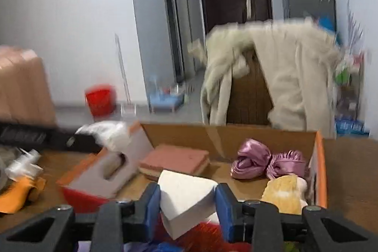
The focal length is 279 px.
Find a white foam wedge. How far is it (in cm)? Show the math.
Location: (185, 196)
Endpoints: (184, 233), (188, 175)
Apparent size = √((188 - 184)² + (233 - 175)²) = 58 px
True size ≈ 3.0 cm
Depth = focal length × true size / apparent size = 279 × 3.0 / 58 = 14.4 cm
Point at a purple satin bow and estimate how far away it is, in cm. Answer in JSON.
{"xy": [268, 159], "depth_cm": 42.3}
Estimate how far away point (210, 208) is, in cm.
13.6
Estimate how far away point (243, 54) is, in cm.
103.2
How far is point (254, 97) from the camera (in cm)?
104.7
